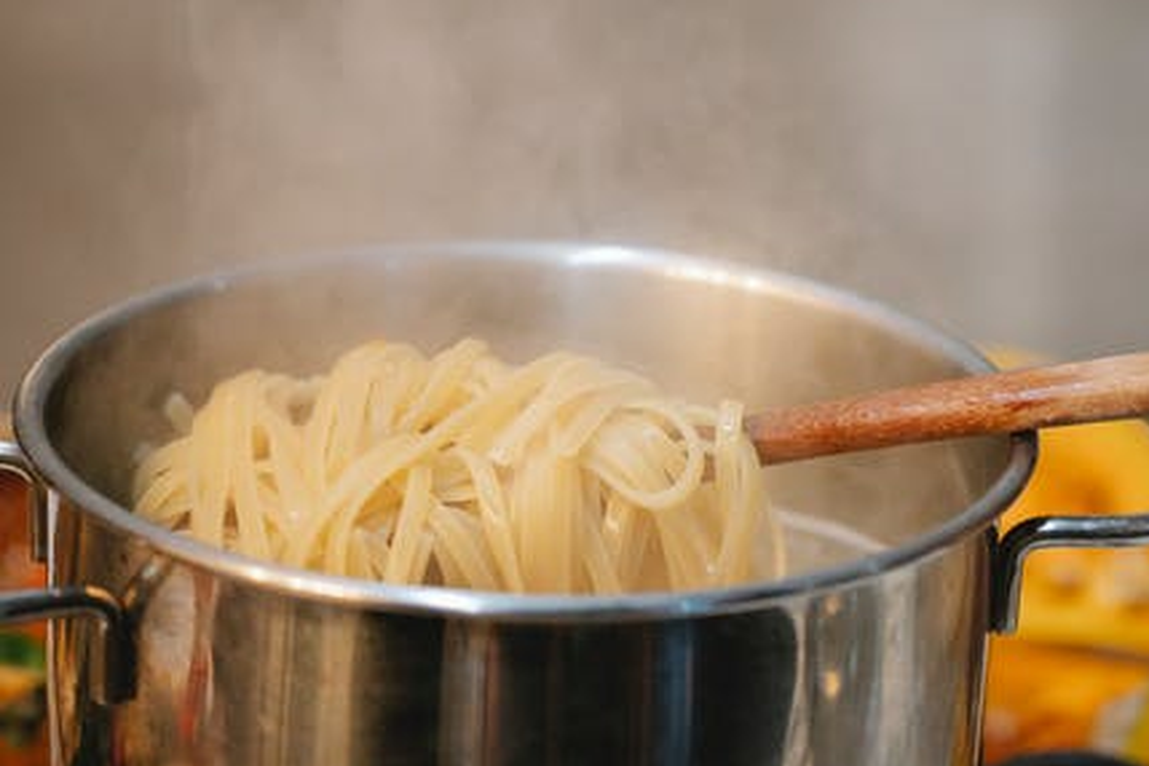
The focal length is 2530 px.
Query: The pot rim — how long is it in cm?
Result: 19.0 centimetres
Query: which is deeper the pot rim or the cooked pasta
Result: the cooked pasta
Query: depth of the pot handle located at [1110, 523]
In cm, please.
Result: 52.0 centimetres
